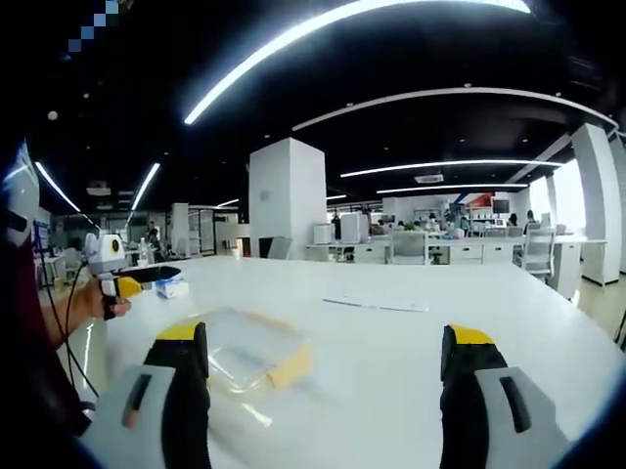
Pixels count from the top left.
[INFO] range to the surface at [380, 199]: 6.1 m.
[INFO] range to the surface at [261, 90]: 2.1 m.
[INFO] range to the surface at [324, 399]: 0.2 m.
[INFO] range to the surface at [304, 63]: 1.7 m.
